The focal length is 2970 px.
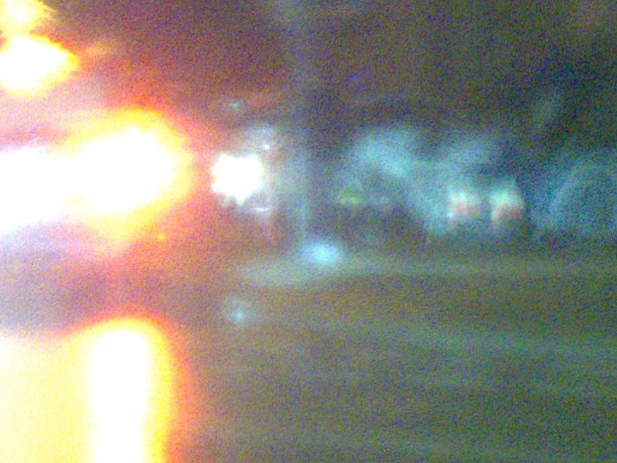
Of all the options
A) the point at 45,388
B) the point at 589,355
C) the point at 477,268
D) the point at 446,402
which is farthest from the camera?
the point at 477,268

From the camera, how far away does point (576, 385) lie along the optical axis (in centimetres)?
1649

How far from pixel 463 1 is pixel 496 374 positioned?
142ft

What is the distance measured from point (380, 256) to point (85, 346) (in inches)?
164

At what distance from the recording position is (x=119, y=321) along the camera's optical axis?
23539mm

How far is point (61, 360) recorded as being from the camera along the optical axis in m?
23.4

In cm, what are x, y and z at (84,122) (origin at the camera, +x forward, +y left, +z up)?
(2352, 177, 86)

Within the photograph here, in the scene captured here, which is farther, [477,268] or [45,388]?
[477,268]

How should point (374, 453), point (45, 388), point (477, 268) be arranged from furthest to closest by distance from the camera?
point (477, 268) > point (45, 388) > point (374, 453)

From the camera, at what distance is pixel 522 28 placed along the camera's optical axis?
53.8 metres

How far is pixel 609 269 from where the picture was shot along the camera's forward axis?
24352 mm

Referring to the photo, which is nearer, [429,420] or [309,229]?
[429,420]

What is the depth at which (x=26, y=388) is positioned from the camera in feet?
76.7

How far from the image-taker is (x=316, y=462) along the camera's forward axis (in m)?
12.1

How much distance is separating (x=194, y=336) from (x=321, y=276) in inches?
225

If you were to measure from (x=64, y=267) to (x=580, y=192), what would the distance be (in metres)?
7.65

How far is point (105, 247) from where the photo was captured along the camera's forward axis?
23.5m

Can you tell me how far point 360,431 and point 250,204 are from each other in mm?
17546

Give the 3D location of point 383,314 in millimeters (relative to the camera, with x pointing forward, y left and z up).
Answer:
(20993, -523, -576)

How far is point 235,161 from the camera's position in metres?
31.0

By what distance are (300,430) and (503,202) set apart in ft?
50.3

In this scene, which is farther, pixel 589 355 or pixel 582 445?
pixel 589 355

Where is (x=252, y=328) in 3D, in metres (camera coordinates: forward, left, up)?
(31.33, 0.59, -1.01)
